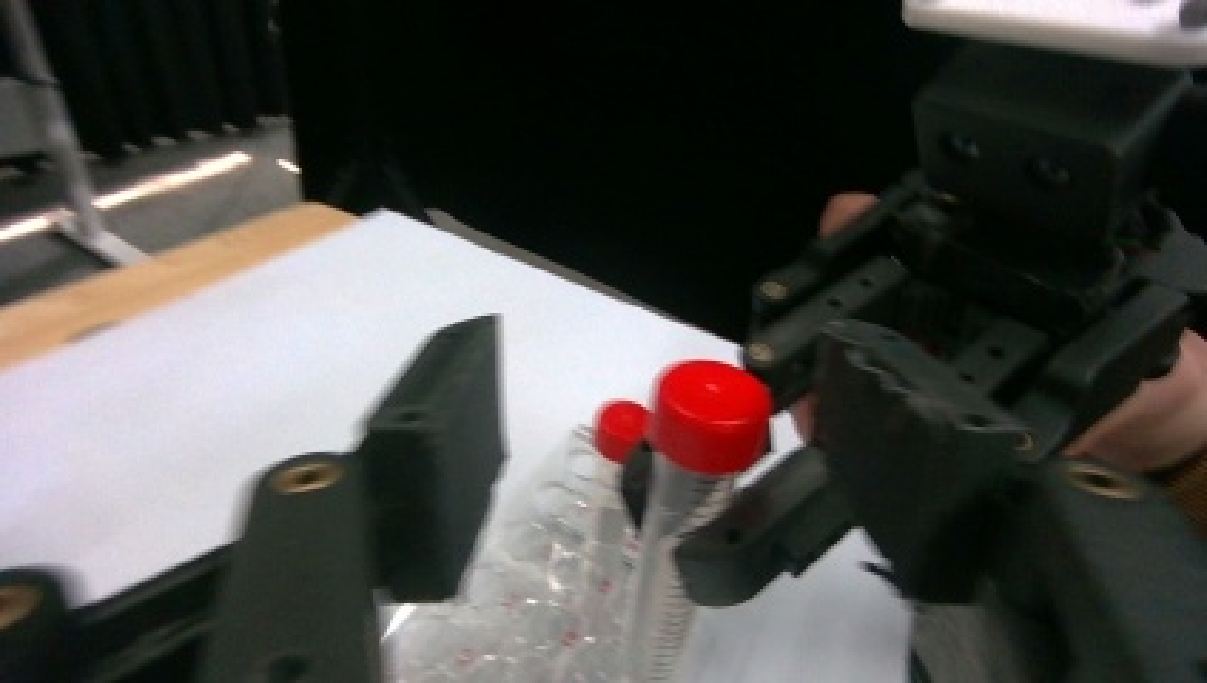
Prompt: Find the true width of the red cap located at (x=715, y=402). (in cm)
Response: 2.0 cm

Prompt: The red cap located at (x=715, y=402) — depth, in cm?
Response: 11.0 cm

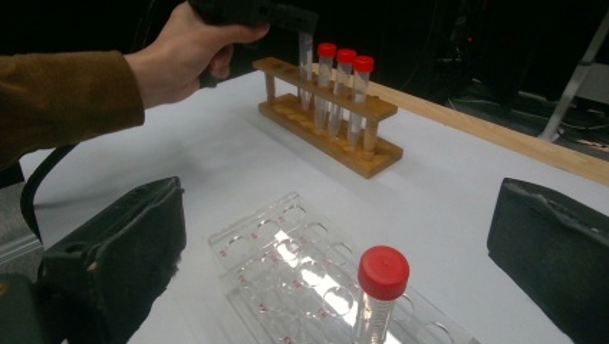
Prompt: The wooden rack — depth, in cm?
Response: 39.3 cm

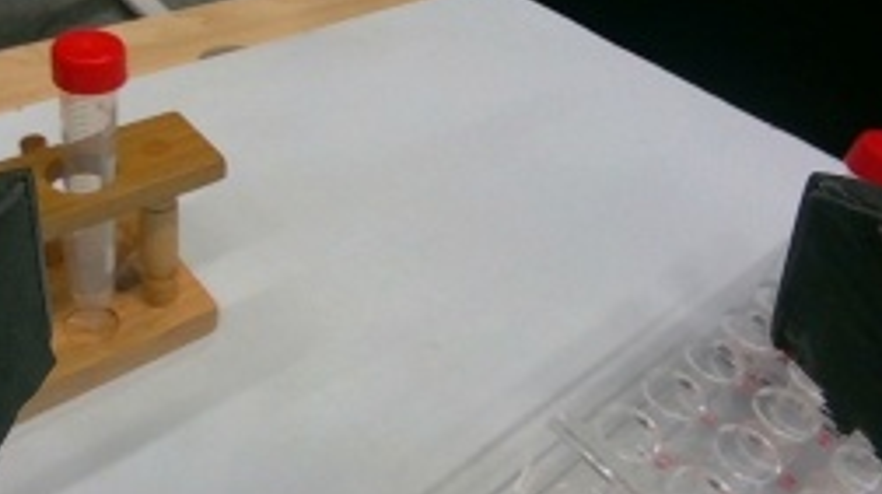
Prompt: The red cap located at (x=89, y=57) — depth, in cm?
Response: 21.3 cm

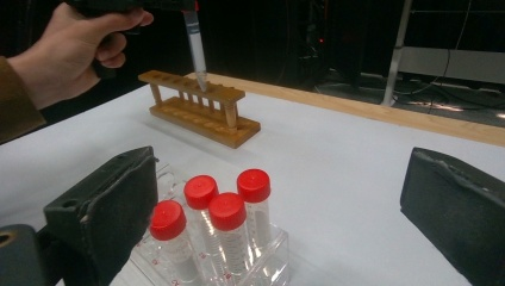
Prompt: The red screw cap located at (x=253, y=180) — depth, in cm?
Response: 16.1 cm

